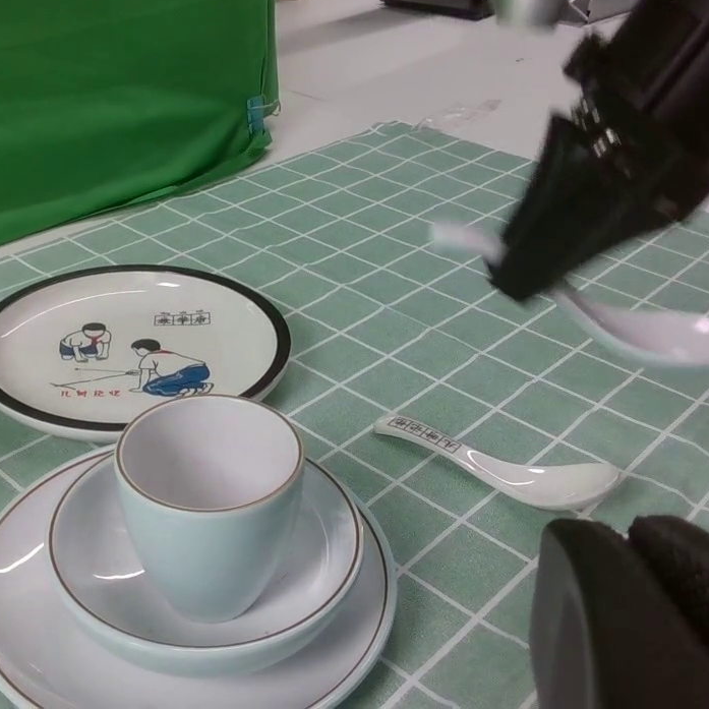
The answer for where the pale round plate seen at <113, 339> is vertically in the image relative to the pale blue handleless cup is up.
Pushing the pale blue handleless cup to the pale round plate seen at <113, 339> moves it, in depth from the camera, farther
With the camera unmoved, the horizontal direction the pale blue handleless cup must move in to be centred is right.
